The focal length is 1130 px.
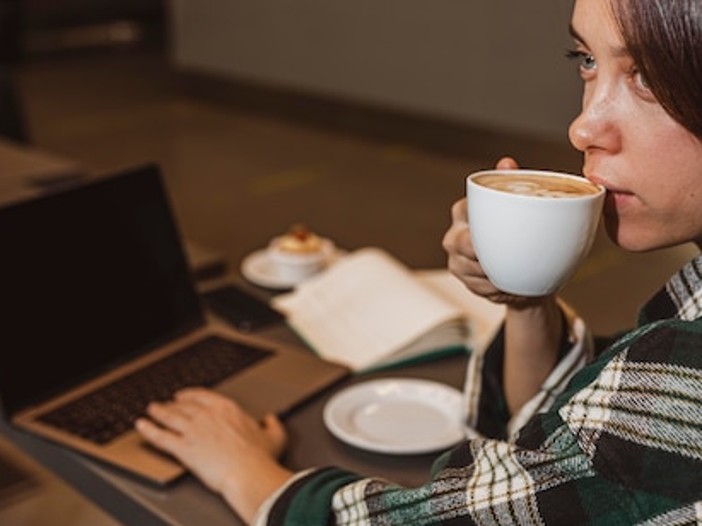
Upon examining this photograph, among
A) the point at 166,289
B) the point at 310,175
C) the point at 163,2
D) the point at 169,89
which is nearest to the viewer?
the point at 166,289

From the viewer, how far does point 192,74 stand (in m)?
5.84

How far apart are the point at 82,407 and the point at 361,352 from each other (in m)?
0.32

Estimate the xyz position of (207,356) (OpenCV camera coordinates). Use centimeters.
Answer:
(-16, 11, 130)

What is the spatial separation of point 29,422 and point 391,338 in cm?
41

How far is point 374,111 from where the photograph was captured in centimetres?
497

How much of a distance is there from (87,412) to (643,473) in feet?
2.14

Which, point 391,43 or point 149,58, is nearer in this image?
point 391,43

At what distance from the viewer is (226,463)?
101cm

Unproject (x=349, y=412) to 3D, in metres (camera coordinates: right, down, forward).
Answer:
(0.00, 0.15, 1.17)

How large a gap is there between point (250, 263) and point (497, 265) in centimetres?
83

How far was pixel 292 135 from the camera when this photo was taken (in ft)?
16.8

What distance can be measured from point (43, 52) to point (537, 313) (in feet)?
21.0

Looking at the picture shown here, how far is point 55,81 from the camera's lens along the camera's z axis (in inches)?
248

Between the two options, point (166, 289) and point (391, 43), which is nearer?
point (166, 289)

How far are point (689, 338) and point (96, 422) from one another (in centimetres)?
65

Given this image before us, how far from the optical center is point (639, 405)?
70 centimetres

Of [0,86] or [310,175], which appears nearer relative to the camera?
[0,86]

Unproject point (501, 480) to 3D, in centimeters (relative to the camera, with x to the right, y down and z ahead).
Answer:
(10, 14, 75)

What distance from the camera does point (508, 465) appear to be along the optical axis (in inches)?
29.6

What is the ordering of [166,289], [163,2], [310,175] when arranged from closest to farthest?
[166,289], [310,175], [163,2]

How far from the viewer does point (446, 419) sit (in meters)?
1.17

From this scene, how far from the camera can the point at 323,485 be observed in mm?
896
